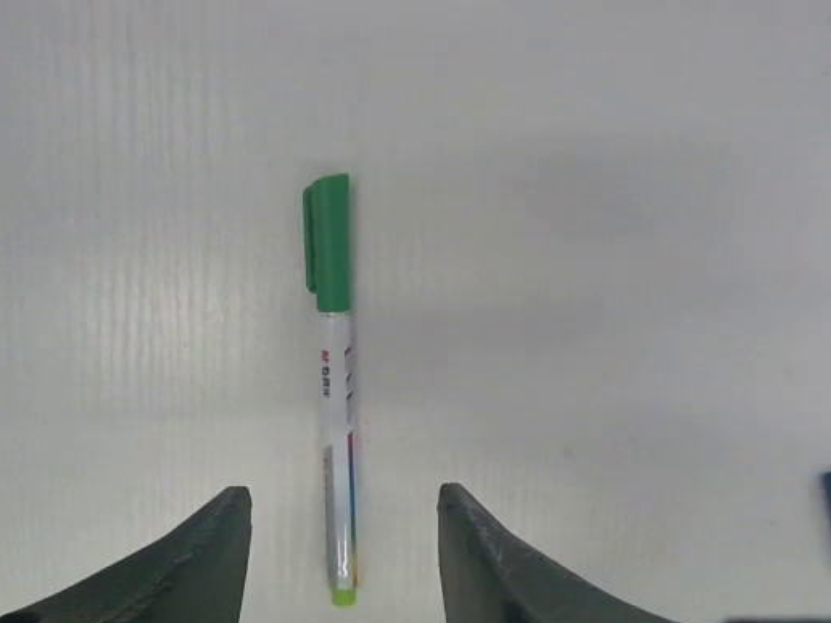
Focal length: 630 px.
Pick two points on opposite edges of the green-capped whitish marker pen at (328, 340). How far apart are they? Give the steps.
Actual span ~ 14.0 cm
Opposite edges: (325, 178), (334, 602)
Span in pixels = sqrt((334 - 325)**2 + (602 - 178)**2) = 424 px
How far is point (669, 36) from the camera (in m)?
0.192
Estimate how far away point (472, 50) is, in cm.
19.0
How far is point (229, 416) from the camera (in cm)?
20.7
